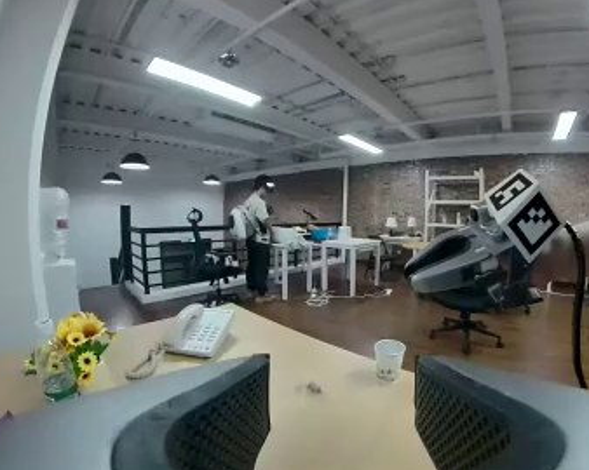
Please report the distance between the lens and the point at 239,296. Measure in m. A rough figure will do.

Approximately 3.4 m

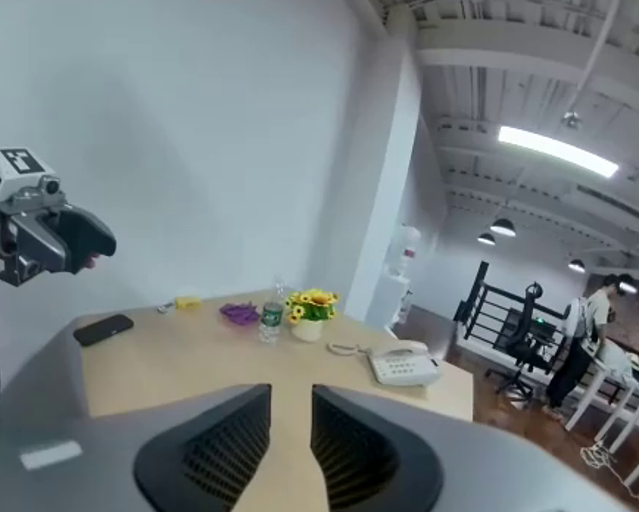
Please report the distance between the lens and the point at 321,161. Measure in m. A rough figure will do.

Approximately 1.2 m

